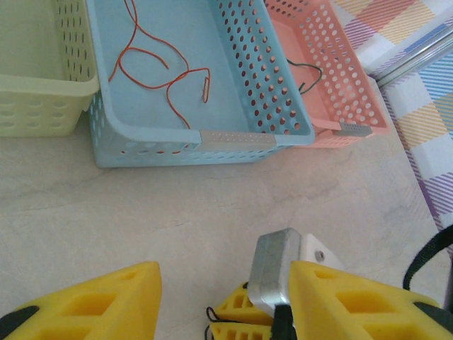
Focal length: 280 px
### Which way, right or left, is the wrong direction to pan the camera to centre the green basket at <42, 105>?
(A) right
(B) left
A

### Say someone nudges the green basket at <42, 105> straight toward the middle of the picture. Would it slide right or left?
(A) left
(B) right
B

